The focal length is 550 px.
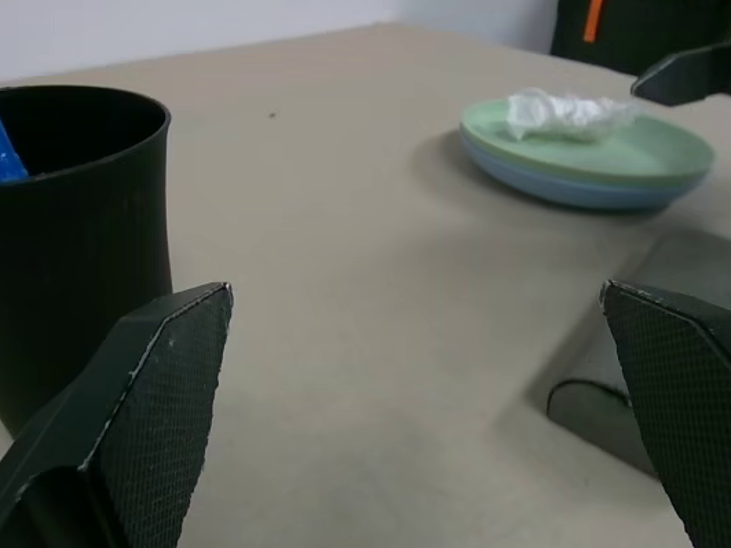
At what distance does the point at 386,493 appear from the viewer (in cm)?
17.7

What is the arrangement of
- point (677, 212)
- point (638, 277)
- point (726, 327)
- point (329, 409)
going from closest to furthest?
point (726, 327) → point (329, 409) → point (638, 277) → point (677, 212)

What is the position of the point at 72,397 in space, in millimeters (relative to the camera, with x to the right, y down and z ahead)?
(-34, 14, 63)

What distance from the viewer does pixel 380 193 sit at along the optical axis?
0.365 meters

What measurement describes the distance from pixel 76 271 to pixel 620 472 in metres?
0.188

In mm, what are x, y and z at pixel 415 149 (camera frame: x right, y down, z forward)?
(39, -98, 426)

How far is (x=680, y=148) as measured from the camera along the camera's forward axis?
403mm

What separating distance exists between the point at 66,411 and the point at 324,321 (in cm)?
19.0

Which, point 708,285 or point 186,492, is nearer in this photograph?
point 186,492

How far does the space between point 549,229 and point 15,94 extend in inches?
11.32

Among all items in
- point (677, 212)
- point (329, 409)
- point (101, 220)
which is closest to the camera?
point (101, 220)

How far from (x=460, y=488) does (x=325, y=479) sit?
0.044 metres

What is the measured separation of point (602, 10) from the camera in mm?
1036

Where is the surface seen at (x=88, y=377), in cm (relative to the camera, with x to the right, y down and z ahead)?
(-3.3, 1.2, 6.5)

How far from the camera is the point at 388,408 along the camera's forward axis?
0.209 metres

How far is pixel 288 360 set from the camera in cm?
22.6

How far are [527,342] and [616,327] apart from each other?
0.510 feet

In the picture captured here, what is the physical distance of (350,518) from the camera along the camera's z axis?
0.555ft

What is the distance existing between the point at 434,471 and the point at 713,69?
259 millimetres

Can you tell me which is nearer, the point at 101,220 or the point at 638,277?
the point at 101,220

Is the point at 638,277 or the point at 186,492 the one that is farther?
the point at 638,277

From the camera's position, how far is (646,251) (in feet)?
1.075

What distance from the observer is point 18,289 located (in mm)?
145
